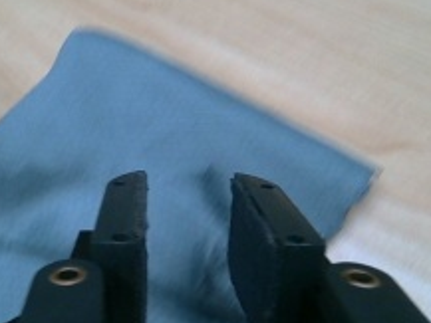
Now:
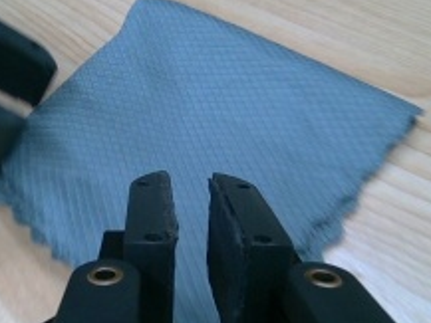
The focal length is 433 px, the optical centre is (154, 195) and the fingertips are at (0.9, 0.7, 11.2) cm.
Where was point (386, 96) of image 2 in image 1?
[341, 153]
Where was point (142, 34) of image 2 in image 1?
[75, 76]
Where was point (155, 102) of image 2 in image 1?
[94, 153]
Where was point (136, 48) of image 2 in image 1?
[69, 91]
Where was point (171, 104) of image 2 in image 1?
[112, 154]
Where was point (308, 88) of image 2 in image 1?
[258, 141]
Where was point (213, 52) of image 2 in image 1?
[153, 98]
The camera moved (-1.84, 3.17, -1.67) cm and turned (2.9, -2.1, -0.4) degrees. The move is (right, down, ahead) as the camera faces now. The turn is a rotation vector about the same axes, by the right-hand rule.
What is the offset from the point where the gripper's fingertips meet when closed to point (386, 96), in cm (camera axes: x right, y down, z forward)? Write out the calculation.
Same point in image 1: (341, 153)
Lens distortion: small
With the camera's turn undone = (341, 153) rotated by (-2.9, 2.1, 0.4) degrees = (360, 176)
Parallax in y = 176 − 96 = 80 px
Pixels from centre = 176 − 195 = -19 px
Depth = (focal length × move down − pixels from centre × move ahead) ÷ parallax = (433 × 3.17 − (-19) × (-1.67)) ÷ 80 = (1372.61 − 31.73) ÷ 80 = 1340.88 ÷ 80 = 16.8 cm
Right of the camera = (x − centre x) × depth ÷ focal length = (386 − 154) × 16.8 ÷ 433 = 9.0 cm
Down from the camera = (y − centre y) × depth ÷ focal length = (96 − 195) × 16.8 ÷ 433 = -3.8 cm
From the fingertips = (right, down, depth) − fingertips = (9.0, -3.8, 16.8) − (0.9, 0.7, 11.2) = (8.1, -4.5, 5.6) cm
Would the fingertips close on that exact spot? no
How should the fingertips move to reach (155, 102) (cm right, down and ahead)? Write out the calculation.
Same point in image 1: (94, 153)
Lens distortion: small
With the camera's turn undone = (94, 153) rotated by (-2.9, 2.1, 0.4) degrees = (111, 175)
Parallax in y = 175 − 102 = 73 px
Pixels from centre = 175 − 195 = -20 px
Depth = (focal length × move down − pixels from centre × move ahead) ÷ parallax = (433 × 3.17 − (-20) × (-1.67)) ÷ 73 = (1372.61 − 33.4) ÷ 73 = 1339.21 ÷ 73 = 18.3 cm
Right of the camera = (x − centre x) × depth ÷ focal length = (155 − 154) × 18.3 ÷ 433 = 0.0 cm
Down from the camera = (y − centre y) × depth ÷ focal length = (102 − 195) × 18.3 ÷ 433 = -3.9 cm
From the fingertips = (right, down, depth) − fingertips = (0.0, -3.9, 18.3) − (0.9, 0.7, 11.2) = (-0.9, -4.6, 7.1) cm
Would the fingertips close on that exact spot? no
